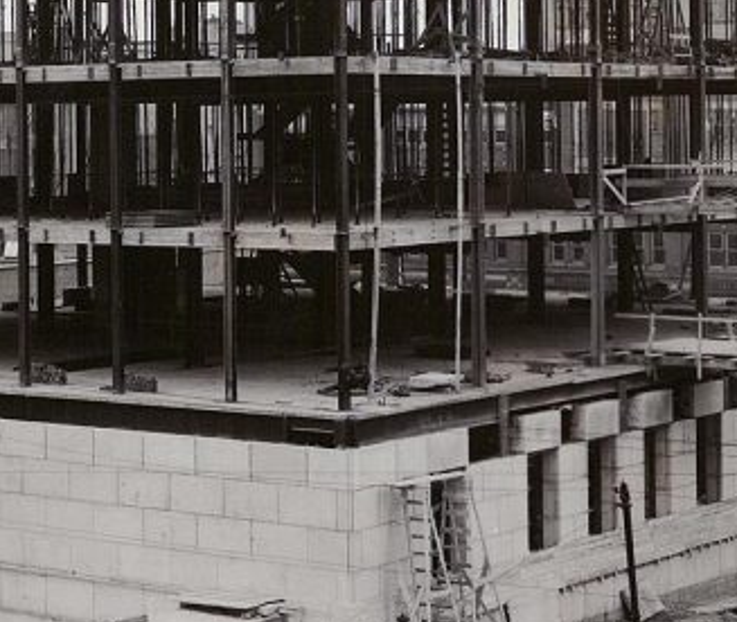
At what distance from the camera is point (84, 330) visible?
52372 mm

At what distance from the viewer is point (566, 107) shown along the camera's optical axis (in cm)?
7080

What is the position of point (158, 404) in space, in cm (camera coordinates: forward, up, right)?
(3737, -175, -392)

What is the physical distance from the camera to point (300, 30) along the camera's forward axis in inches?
1808

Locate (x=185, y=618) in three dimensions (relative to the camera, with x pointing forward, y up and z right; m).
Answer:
(34.38, -5.25, -3.13)

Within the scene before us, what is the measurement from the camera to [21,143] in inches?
1550

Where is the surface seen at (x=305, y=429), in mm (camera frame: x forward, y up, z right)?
(35370, -2080, -1117)

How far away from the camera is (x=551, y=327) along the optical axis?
52.5 metres

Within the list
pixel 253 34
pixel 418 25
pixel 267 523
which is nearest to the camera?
pixel 267 523

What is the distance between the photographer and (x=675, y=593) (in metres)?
43.0

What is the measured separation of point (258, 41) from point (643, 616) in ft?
57.6

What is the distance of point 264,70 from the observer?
3694 cm

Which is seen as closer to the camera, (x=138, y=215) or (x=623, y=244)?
(x=138, y=215)

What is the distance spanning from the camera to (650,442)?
44418mm

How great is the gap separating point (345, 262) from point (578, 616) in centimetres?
883

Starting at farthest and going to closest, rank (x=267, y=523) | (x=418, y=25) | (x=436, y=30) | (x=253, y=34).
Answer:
(x=418, y=25), (x=253, y=34), (x=436, y=30), (x=267, y=523)

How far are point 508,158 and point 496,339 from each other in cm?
2510

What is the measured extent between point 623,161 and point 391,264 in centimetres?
2233

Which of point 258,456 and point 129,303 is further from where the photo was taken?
point 129,303

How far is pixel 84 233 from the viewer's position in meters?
39.7

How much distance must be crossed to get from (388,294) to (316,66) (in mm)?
20598

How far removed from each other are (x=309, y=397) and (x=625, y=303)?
2080 cm

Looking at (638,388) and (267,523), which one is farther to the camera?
(638,388)
